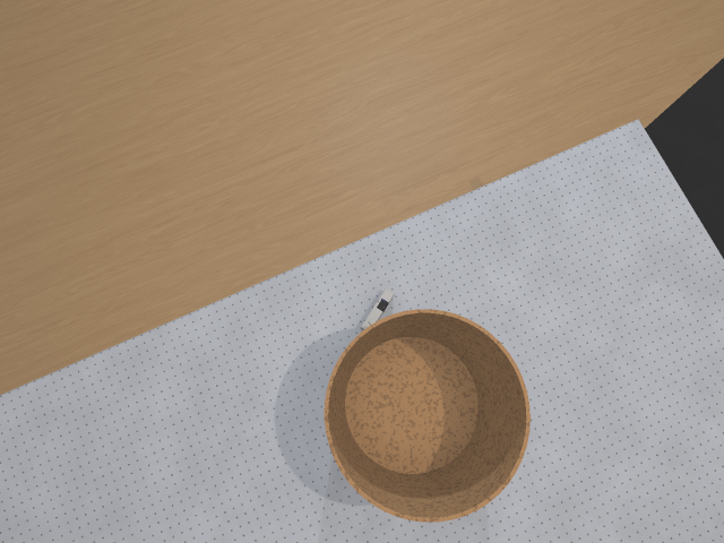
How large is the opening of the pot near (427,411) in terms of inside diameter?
about 173 millimeters

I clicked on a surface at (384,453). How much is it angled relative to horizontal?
about 0 degrees

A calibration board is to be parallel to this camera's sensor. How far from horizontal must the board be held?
about 12 degrees

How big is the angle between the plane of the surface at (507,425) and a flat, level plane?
about 87 degrees

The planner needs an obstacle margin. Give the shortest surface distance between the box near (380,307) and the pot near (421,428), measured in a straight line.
about 12 millimeters

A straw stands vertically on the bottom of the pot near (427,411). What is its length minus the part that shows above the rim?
about 153 millimeters

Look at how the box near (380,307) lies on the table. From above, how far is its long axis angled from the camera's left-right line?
about 57 degrees

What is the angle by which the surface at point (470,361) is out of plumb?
about 6 degrees

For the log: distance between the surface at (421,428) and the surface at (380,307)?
about 147 millimeters

